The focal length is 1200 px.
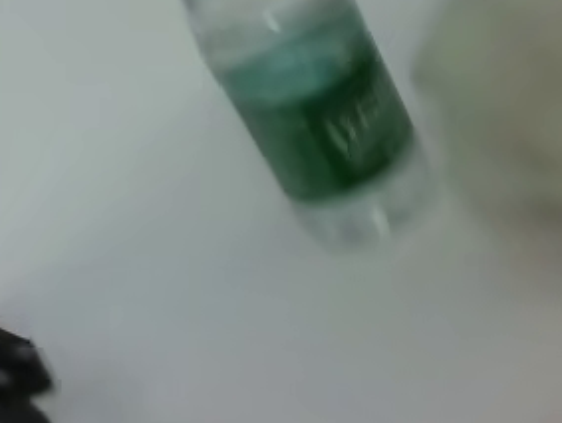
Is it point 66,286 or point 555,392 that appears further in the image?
point 66,286

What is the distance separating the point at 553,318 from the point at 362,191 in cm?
8.4

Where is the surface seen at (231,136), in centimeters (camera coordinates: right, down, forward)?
(-2.5, -3.8, 60.7)

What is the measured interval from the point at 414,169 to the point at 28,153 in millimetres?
286

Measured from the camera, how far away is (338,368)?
453 millimetres

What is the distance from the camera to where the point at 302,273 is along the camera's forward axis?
502 mm

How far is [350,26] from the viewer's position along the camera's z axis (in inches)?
16.96

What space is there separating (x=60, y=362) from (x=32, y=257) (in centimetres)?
8.9

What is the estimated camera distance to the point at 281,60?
426 millimetres

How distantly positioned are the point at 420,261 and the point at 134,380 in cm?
12.7

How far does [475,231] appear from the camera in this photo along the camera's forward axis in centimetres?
47.7

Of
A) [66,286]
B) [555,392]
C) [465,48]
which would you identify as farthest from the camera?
[66,286]

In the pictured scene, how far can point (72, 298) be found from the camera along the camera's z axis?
560 millimetres

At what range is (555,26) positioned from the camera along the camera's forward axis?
0.499m

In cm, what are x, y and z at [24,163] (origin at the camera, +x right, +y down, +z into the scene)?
(-14.6, -2.7, 67.9)

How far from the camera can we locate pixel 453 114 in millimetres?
452

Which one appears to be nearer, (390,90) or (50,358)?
(390,90)

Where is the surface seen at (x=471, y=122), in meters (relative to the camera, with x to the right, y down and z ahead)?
(0.071, -0.034, 0.453)

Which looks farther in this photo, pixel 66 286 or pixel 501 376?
pixel 66 286

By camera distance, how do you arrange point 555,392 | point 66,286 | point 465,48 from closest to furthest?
1. point 555,392
2. point 465,48
3. point 66,286

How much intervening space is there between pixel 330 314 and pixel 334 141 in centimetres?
7.4

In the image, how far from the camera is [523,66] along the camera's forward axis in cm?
48.9
